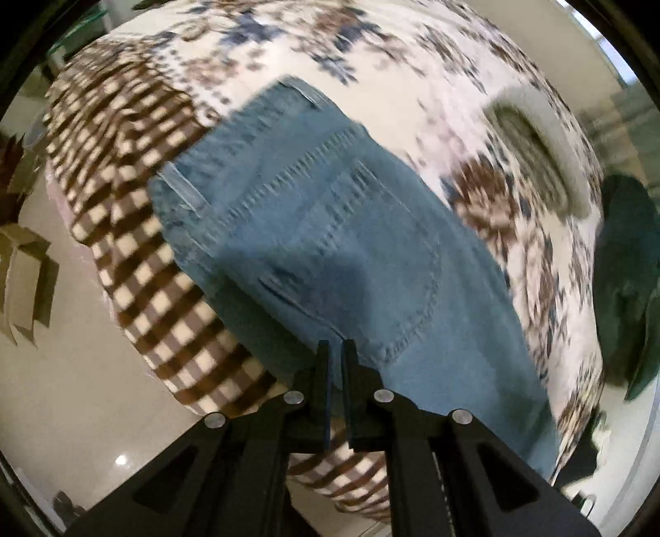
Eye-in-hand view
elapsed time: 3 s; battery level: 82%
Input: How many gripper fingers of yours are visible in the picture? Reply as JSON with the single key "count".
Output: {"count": 2}
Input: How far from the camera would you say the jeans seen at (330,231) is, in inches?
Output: Around 8.0 inches.
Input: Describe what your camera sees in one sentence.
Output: A folded piece of blue denim clothing lies on a bed with floral and brown checked fabric, with black gripper jaws in front of it and a rolled-up light-coloured cloth nearby.
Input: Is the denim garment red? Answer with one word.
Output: No
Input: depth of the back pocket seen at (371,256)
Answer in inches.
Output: Its depth is about 8.4 inches.
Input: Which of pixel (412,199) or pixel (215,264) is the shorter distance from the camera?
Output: The closer one is pixel (215,264).
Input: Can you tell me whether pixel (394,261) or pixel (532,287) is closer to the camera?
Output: That's pixel (394,261).
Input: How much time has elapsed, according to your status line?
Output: The elapsed time is 3 s.
